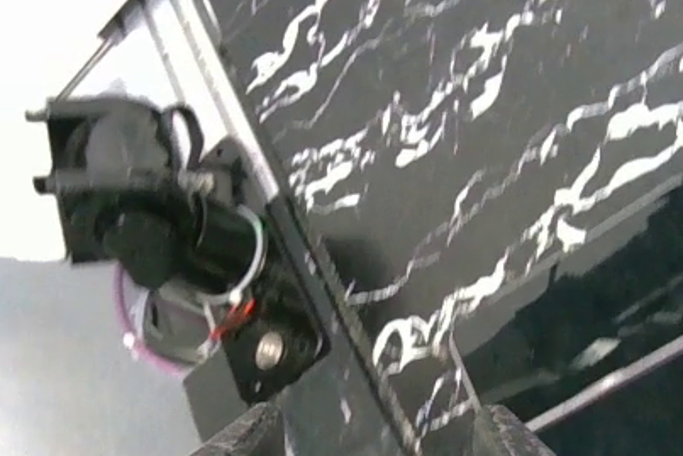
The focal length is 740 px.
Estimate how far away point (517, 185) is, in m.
0.399
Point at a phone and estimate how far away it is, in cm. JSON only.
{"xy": [658, 282], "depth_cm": 33.9}
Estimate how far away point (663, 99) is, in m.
0.368
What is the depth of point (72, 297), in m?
0.593
